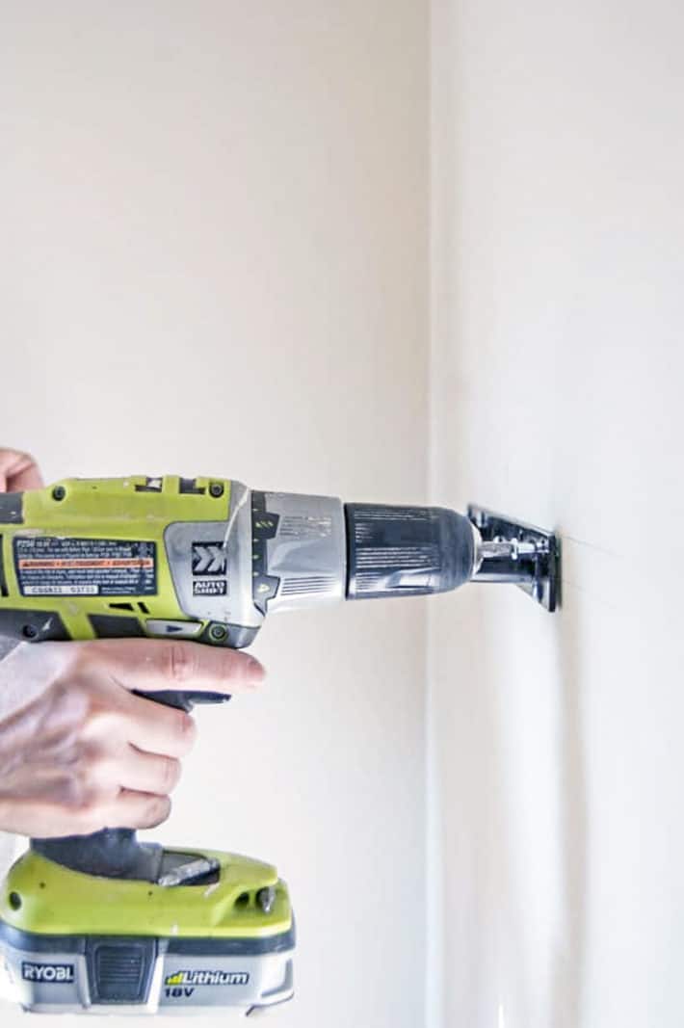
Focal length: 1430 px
So how long's the warning label sticker?
A: 2.3 inches
B: 1.1 inches
A
Next: overall length of the black rubber grip at (407, 550).
A: 4.6 inches
B: 0.4 inches
C: 2.1 inches
D: 1.0 inches
C
the black rubber grip at (407, 550) how wide
A: 1.5 inches
B: 0.1 inches
C: 0.3 inches
D: 0.7 inches
A
